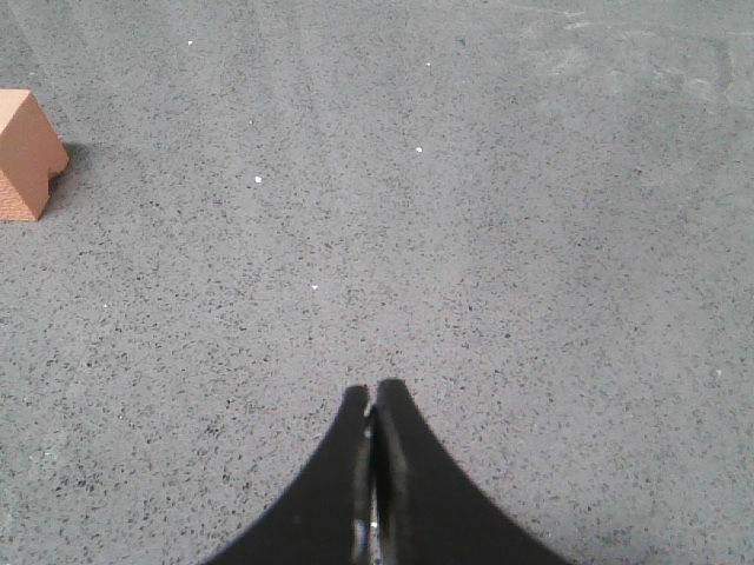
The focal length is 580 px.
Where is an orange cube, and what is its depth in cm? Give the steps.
Pixel: (32, 153)
Edges: (34, 95), (34, 219)
Apparent span = 219 - 95 = 124 px
Actual span ~ 8.0 cm
Distance from the camera = focal length * actual span / apparent span = 580 * 8.0 / 124 = 37.4 cm
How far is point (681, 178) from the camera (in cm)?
41.5
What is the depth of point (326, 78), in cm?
49.0
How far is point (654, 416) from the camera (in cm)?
30.5
